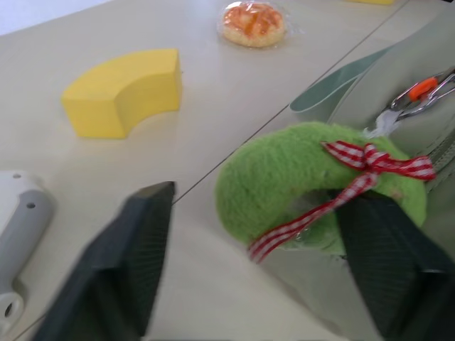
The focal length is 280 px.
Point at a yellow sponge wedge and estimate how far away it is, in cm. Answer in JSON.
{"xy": [136, 85], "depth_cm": 26.6}
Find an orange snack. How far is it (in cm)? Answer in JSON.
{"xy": [252, 24], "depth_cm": 38.6}
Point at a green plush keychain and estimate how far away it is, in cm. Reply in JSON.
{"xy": [277, 177], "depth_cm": 8.6}
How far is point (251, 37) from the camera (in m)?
0.388
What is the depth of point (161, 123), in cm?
29.4
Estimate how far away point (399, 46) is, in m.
0.120
